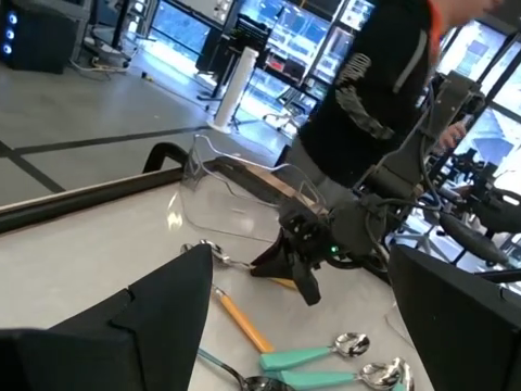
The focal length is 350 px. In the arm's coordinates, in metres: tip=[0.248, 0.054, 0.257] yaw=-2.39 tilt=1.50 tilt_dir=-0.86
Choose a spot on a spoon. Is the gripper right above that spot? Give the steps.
Spoon: pixel (351, 342)
Where the gripper would land: below the picture
Gap right in the picture ≈ 0.244 m
Gap up in the picture ≈ 0.274 m
Picture right, in the arm's axes = (cos(yaw), sin(yaw)) = (cos(-2.39), sin(-2.39)) = (-0.731, -0.683)
Picture up, in the arm's axes = (-sin(yaw), cos(yaw)) = (0.683, -0.731)
Move = gap right · picture right + gap up · picture up = 0.244 · (-0.731, -0.683) + 0.274 · (0.683, -0.731) = (0.009, -0.367) m
New position = tip + move = (0.248, 0.054) + (0.009, -0.367) = (0.257, -0.313) m
Length of the move = √(0.009² + (-0.367)²) = 0.367 m
Lined up (within 0.02 m)? 0.367 ≥ 0.02, so no
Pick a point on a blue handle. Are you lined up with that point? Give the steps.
Blue handle: pixel (281, 360)
Where the gripper would land: below the picture
Gap right in the picture ≈ 0.131 m
Gap up in the picture ≈ 0.203 m
Picture right, in the arm's axes = (cos(yaw), sin(yaw)) = (cos(-2.39), sin(-2.39)) = (-0.731, -0.683)
Picture up, in the arm's axes = (-sin(yaw), cos(yaw)) = (0.683, -0.731)
Move = gap right · picture right + gap up · picture up = 0.131 · (-0.731, -0.683) + 0.203 · (0.683, -0.731) = (0.043, -0.238) m
New position = tip + move = (0.248, 0.054) + (0.043, -0.238) = (0.291, -0.184) m
Length of the move = √(0.043² + (-0.238)²) = 0.242 m
Lined up (within 0.02 m)? 0.242 ≥ 0.02, so no
